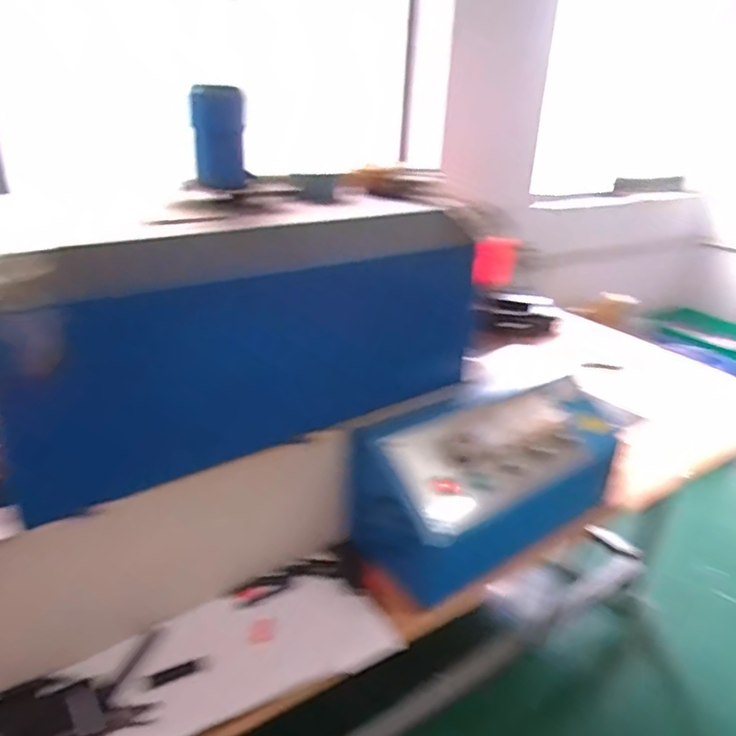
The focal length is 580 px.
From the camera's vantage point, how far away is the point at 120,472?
2.795 feet

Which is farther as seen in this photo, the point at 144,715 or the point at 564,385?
the point at 564,385

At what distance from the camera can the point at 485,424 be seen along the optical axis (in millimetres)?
955

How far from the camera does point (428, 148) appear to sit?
1926 mm

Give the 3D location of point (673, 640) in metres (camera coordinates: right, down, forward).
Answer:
(1.046, 0.934, 2.000)

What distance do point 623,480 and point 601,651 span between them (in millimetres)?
716

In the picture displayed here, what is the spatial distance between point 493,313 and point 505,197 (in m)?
0.705

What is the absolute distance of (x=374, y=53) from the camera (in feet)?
5.801

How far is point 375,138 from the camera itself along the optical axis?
6.206 feet

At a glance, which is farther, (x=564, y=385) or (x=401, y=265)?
(x=564, y=385)

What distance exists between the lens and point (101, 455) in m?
0.817

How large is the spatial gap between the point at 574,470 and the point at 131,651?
73.2 cm

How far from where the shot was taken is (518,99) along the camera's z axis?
2104 mm

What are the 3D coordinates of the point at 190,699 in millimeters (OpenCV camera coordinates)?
(-219, 409, 721)

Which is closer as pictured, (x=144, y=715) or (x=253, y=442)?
(x=144, y=715)

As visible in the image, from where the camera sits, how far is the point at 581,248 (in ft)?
8.473

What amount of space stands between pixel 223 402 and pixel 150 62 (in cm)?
104.5

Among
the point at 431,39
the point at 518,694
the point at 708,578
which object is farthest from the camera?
the point at 708,578

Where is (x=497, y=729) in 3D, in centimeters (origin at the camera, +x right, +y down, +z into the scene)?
(33.8, 94.6, 152.7)

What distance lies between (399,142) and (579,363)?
0.913 metres

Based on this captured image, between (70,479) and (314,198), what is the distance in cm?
54.5

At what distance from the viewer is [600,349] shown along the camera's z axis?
1704 millimetres

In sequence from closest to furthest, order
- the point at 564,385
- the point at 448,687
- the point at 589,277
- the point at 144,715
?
1. the point at 144,715
2. the point at 564,385
3. the point at 448,687
4. the point at 589,277
